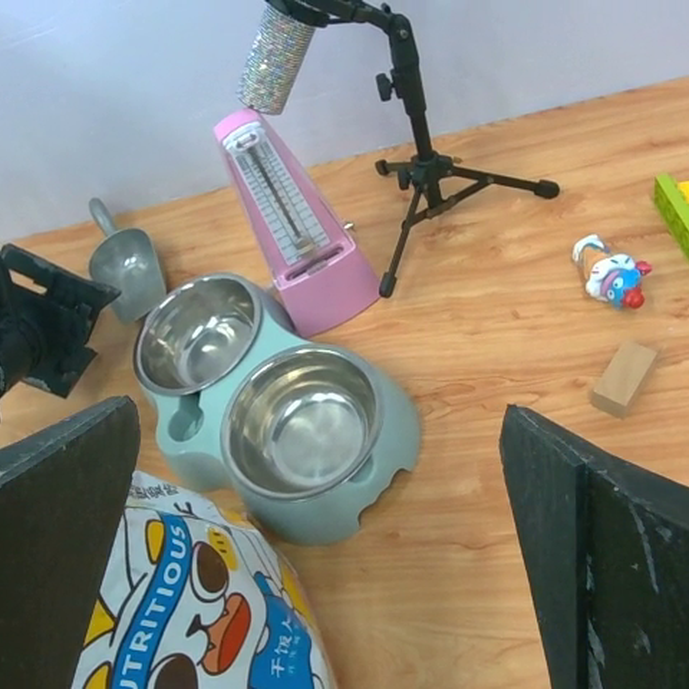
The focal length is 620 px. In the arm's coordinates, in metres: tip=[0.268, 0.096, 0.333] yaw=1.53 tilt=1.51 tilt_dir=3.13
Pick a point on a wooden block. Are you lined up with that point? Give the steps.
Wooden block: at (627, 369)
Going straight down, the gripper lands at: (497, 646)
Gap right in the image: about 0.120 m
Gap up in the image: about 0.171 m
Image right, in the arm's axes = (cos(yaw), sin(yaw)) = (cos(1.53), sin(1.53)) = (0.041, 0.999)
Image up, in the arm's axes = (-sin(yaw), cos(yaw)) = (-0.999, 0.041)
Move = gap right * image right + gap up * image up = 0.120 * (0.041, 0.999) + 0.171 * (-0.999, 0.041) = (-0.166, 0.127) m
New position = tip + move = (0.268, 0.096) + (-0.166, 0.127) = (0.102, 0.223) m
Length of the move = sqrt((-0.166)^2 + 0.127^2) = 0.209 m
Lined up (within 0.02 m)? 0.209 >= 0.02, so no
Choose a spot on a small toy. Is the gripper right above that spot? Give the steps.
Small toy: at (612, 272)
Going straight down, the gripper lands at: (497, 646)
Gap right in the image: about 0.129 m
Gap up in the image: about 0.252 m
Image right, in the arm's axes = (cos(yaw), sin(yaw)) = (cos(1.53), sin(1.53)) = (0.041, 0.999)
Image up, in the arm's axes = (-sin(yaw), cos(yaw)) = (-0.999, 0.041)
Move = gap right * image right + gap up * image up = 0.129 * (0.041, 0.999) + 0.252 * (-0.999, 0.041) = (-0.246, 0.139) m
New position = tip + move = (0.268, 0.096) + (-0.246, 0.139) = (0.022, 0.235) m
Length of the move = sqrt((-0.246)^2 + 0.139^2) = 0.283 m
Lined up (within 0.02 m)? 0.283 >= 0.02, so no
